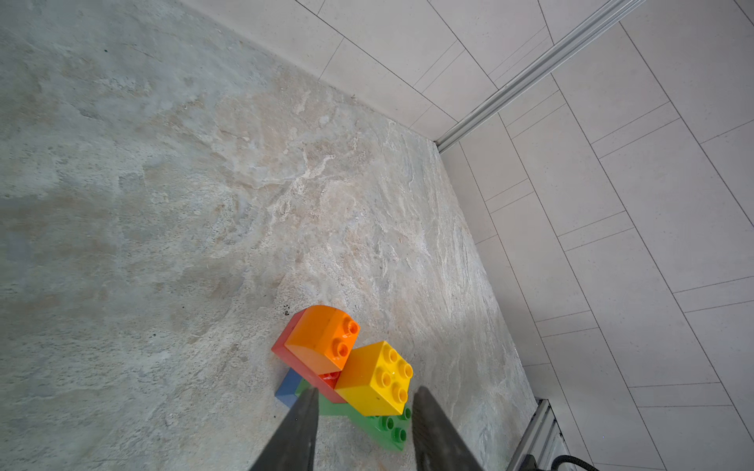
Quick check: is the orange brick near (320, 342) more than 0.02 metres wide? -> yes
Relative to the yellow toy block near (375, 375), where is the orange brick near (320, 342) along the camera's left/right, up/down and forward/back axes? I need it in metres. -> 0.034 metres left, 0.020 metres up, 0.004 metres back
